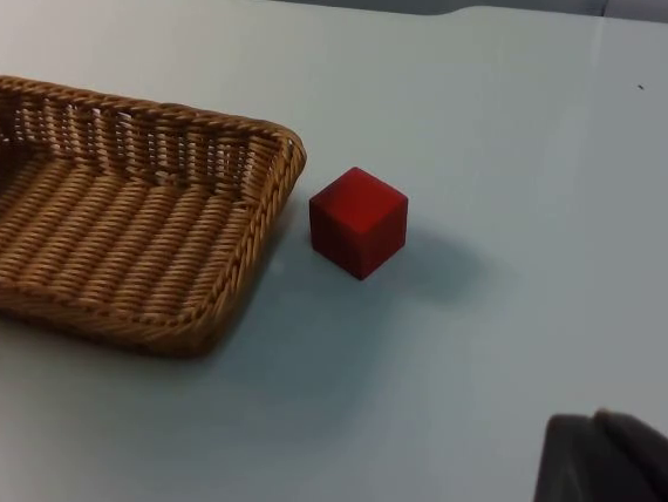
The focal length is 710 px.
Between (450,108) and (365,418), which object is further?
(450,108)

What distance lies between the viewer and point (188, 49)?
2.370 feet

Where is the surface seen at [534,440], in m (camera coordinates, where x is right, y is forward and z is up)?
(0.118, 0.420, -0.111)

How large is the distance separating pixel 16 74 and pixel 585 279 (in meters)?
0.551

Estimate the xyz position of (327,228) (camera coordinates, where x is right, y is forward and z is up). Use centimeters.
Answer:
(-0.5, 49.8, 1.6)

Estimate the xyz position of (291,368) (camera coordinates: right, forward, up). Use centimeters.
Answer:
(-2.8, 45.7, -7.6)

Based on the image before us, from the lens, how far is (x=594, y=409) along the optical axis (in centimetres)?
43.3

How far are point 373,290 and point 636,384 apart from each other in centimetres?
17.7

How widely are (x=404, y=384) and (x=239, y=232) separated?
0.557 ft

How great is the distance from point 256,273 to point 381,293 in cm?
9.2

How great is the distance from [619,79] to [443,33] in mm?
175

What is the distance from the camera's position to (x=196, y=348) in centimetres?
45.7

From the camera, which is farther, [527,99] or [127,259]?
[527,99]

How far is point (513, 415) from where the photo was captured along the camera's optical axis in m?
0.431

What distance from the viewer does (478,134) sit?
2.038ft

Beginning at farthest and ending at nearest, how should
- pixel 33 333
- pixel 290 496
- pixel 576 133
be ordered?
pixel 576 133 → pixel 33 333 → pixel 290 496

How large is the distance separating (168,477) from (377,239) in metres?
0.205

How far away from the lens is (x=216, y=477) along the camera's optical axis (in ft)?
1.335

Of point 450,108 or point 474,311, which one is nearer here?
point 474,311

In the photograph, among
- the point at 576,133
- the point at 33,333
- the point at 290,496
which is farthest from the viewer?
the point at 576,133

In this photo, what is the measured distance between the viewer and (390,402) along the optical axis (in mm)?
439

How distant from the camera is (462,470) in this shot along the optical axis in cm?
40.7

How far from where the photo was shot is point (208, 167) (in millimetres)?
548
